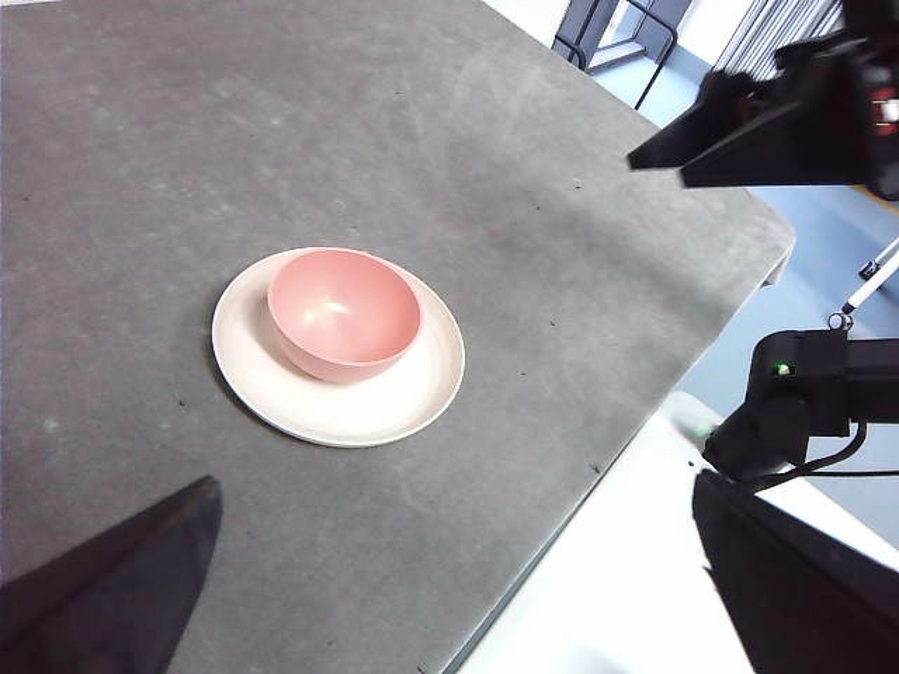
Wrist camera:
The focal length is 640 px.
### whats the distance gripper tips -> the plate at pixel [368, 416]
A rough figure will do.
38 cm.

### how far ahead along the gripper direction is the bowl at pixel [346, 311]
A rough figure will do.
42 cm.

### Does reaching the bowl at pixel [346, 311] mean moving the hand left or right?
Left.

